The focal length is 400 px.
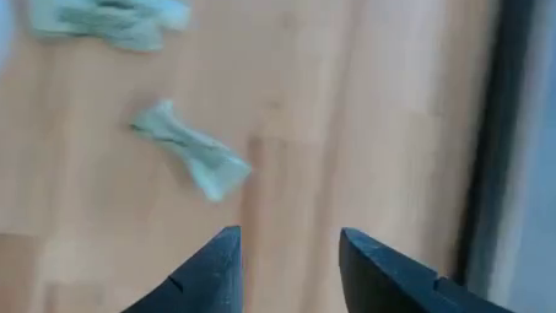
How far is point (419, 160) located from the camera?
243mm

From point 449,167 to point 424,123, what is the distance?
0.107 ft

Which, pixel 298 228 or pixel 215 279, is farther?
pixel 298 228

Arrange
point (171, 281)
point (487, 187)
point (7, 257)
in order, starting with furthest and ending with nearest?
point (487, 187), point (7, 257), point (171, 281)

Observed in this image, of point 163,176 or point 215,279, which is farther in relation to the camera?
point 163,176

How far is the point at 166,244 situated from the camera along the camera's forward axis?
203 mm

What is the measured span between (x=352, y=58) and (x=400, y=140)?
5.6 cm

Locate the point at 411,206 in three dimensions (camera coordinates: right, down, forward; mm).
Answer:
(80, 30, 242)

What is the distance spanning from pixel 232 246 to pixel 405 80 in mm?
182

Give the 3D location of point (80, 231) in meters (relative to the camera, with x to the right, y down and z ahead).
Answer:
(-0.098, 0.037, 0.191)

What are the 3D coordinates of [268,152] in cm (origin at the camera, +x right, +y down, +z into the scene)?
(-0.6, -0.2, 21.7)

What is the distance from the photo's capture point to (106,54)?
19.3cm

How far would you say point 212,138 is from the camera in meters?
0.209

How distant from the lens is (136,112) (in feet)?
0.650

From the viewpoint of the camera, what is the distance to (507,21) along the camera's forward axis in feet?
0.823

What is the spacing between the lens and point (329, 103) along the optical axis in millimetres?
227

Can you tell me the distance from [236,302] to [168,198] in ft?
0.402

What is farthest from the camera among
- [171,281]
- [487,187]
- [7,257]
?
[487,187]

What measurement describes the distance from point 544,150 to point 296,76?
0.578ft

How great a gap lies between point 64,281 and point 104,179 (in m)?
0.054

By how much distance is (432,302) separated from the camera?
0.066 meters

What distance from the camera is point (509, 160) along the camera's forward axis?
0.803 ft

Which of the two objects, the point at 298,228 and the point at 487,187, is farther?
the point at 487,187
